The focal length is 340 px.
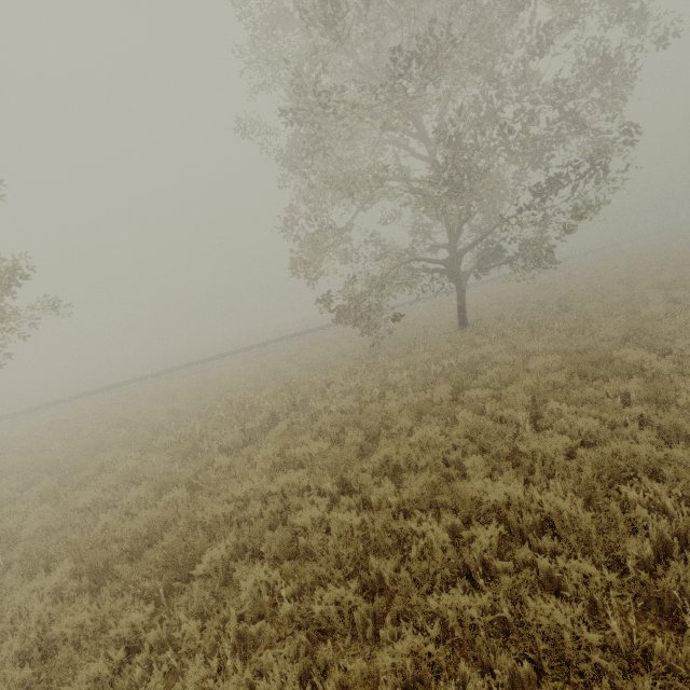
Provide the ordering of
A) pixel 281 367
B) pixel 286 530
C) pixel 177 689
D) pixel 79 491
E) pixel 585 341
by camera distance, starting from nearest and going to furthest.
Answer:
pixel 177 689, pixel 286 530, pixel 79 491, pixel 585 341, pixel 281 367

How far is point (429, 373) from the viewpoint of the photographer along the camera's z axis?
1096cm

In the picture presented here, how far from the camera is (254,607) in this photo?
4.23 meters

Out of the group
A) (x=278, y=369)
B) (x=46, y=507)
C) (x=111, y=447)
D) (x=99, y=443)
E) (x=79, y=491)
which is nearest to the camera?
(x=46, y=507)

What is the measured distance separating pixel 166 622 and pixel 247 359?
67.2 ft

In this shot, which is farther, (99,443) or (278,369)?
(278,369)

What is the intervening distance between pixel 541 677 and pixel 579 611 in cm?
65

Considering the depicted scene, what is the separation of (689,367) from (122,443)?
1569cm

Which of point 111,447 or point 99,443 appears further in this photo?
point 99,443

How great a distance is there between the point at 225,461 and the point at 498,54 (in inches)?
555

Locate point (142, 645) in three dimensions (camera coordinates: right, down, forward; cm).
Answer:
(-248, 368, 423)

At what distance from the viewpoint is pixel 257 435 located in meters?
8.88

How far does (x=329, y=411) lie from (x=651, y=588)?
7642mm

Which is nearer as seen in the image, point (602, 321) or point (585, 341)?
point (585, 341)

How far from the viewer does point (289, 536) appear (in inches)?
198

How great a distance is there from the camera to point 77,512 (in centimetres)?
757

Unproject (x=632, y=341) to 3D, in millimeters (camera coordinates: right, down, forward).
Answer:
(7918, -104, 9508)

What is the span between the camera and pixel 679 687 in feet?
8.31

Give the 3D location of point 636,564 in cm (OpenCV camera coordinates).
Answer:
(310, 234, 367)

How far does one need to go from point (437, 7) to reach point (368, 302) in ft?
34.5

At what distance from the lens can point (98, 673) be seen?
3895mm
